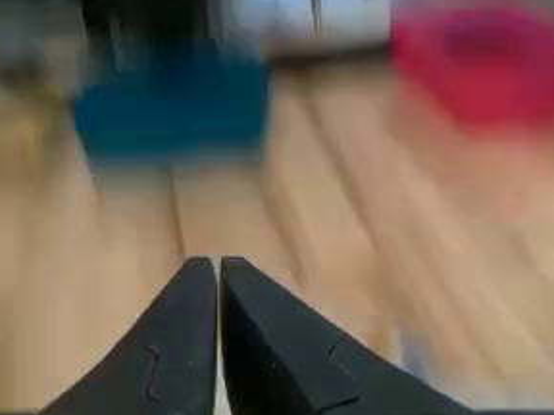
How much farther from the viewer is the spot at <381, 112> than the spot at <522, 383>? A rough figure will do. Reply in plain English.
From the viewpoint, the spot at <381, 112> is farther than the spot at <522, 383> by approximately 24 cm.
What is the distance between the camera and the spot at <210, 97>? A rough figure will do. Reply in plain English.
From the lens, the spot at <210, 97> is about 54 cm away.
what depth is the spot at <503, 314> at
A rough figure will do. Reply in plain English.
The range from the camera to the spot at <503, 314> is 41 cm.
Depth to the spot at <426, 369>, please. A rough figure will do. Reply in plain English.
The distance between the lens and the spot at <426, 369> is 37 cm.
